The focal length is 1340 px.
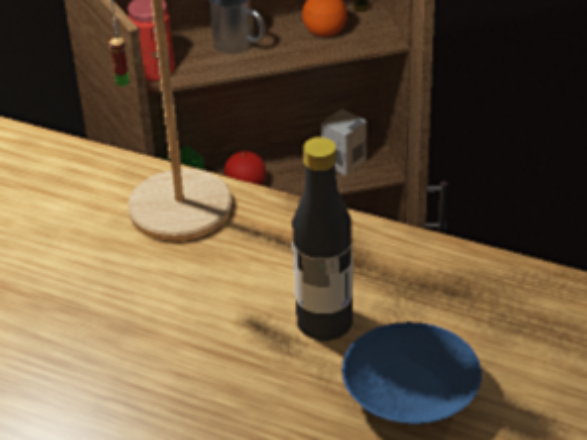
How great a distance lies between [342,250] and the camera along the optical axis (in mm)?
1328

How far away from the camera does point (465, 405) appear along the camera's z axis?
4.225 ft

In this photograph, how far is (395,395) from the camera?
133.3 centimetres

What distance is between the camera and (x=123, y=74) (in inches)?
53.00

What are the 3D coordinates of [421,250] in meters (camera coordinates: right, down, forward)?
(0.143, 0.034, 1.503)

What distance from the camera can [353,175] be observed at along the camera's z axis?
2.584 meters

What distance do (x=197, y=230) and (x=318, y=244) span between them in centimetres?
25.0

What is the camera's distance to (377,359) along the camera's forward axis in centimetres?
136.5

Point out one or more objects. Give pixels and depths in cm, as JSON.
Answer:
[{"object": "bowl", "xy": [411, 371], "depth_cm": 135.7}, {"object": "bottle", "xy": [322, 248], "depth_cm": 131.7}]

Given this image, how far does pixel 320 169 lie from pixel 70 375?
1.134 feet

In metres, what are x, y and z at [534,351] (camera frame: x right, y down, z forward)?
(0.245, 0.134, 1.379)

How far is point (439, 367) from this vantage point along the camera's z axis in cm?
135.8

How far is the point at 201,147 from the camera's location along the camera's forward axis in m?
2.629
